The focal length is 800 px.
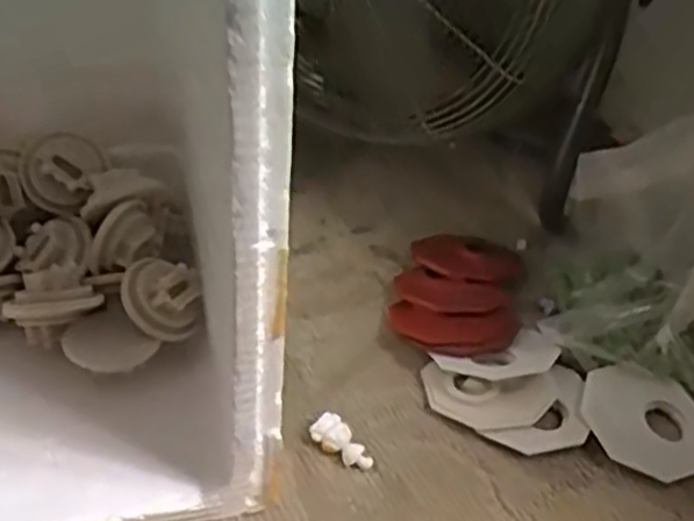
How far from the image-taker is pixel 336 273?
0.75 meters

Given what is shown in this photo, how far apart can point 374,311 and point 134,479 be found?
26.6 centimetres

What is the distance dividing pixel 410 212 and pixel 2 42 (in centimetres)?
41.9

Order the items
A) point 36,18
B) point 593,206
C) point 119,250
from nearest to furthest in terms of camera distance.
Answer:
1. point 36,18
2. point 119,250
3. point 593,206

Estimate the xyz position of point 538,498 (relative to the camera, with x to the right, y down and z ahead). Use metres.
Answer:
(0.135, 0.167, 0.559)

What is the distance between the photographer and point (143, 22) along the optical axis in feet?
1.88

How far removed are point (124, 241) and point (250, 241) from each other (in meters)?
0.22

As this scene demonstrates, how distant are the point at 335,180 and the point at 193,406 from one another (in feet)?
0.95

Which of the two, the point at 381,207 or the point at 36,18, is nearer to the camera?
the point at 36,18

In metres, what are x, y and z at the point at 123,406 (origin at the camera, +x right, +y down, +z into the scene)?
(-0.167, 0.109, 0.606)

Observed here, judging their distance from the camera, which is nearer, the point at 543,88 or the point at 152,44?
the point at 152,44

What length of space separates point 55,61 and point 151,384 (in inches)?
9.89

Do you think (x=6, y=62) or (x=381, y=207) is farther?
(x=381, y=207)

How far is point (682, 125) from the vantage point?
568 mm

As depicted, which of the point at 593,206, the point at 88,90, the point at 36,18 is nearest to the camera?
the point at 36,18

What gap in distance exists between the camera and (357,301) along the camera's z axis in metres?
0.72

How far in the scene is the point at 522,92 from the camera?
0.73 meters

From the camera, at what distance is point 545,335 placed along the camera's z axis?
0.64 meters

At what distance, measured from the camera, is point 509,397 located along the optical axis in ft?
2.01

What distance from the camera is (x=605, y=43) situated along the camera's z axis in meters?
0.69

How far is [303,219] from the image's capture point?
0.77 metres

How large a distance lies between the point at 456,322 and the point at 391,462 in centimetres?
14.3

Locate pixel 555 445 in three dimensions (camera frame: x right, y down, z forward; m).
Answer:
(0.155, 0.139, 0.593)
